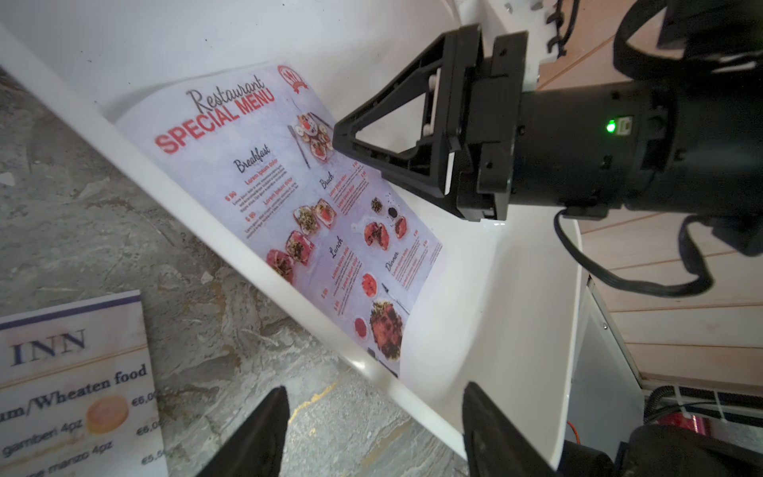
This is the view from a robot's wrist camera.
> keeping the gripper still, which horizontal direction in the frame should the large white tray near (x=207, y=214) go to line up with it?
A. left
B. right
B.
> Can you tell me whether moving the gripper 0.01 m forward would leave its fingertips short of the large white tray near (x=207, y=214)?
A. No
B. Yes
B.
